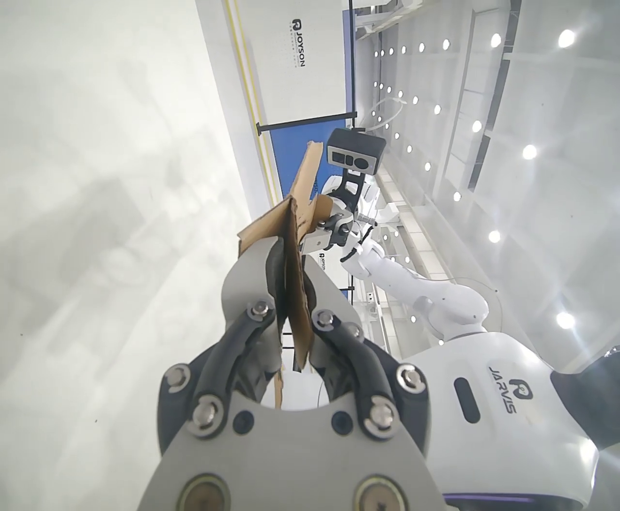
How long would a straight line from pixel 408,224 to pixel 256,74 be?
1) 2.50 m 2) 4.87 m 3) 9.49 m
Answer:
2)
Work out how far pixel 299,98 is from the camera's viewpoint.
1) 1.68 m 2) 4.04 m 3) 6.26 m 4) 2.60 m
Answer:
4)
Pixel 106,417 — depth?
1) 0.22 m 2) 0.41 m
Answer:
1)
